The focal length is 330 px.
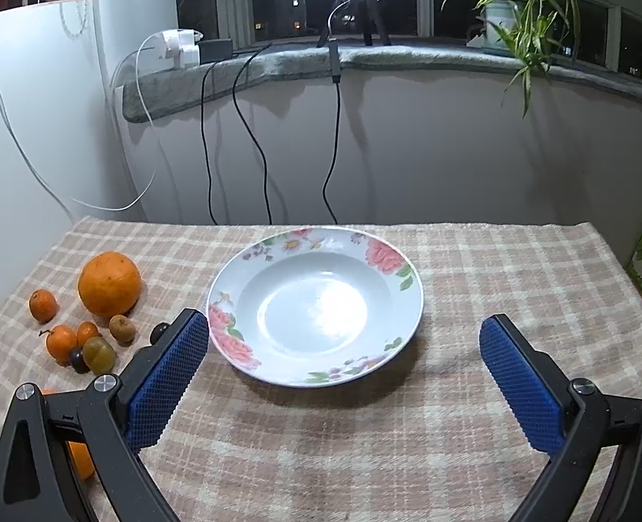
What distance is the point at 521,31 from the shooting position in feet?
0.93

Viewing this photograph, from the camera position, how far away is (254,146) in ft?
1.75

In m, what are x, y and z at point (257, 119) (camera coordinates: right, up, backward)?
(-0.109, 0.231, -0.502)

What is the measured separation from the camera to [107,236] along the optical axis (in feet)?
1.37

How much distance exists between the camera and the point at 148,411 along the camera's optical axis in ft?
0.23

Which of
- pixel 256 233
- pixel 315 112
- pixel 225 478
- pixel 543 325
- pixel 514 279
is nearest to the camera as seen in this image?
pixel 225 478

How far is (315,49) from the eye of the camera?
439mm

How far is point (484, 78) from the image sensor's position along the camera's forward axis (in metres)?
0.40

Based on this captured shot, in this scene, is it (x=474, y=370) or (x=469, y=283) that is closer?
(x=474, y=370)

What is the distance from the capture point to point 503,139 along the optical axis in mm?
457

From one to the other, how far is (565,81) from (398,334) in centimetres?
50.1

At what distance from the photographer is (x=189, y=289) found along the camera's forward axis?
1.079 feet

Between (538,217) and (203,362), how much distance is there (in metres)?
0.62

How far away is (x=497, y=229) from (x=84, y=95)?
71.1cm

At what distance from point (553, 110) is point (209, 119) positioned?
597mm

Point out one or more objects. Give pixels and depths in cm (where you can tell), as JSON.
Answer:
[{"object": "stone windowsill", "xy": [392, 57], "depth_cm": 40.4}, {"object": "potted plant", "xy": [509, 17]}, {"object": "white flowered plate", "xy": [316, 306], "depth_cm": 29.1}]

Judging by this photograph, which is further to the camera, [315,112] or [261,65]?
[315,112]

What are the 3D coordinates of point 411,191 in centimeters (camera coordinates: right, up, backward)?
(15.7, 12.0, -54.7)
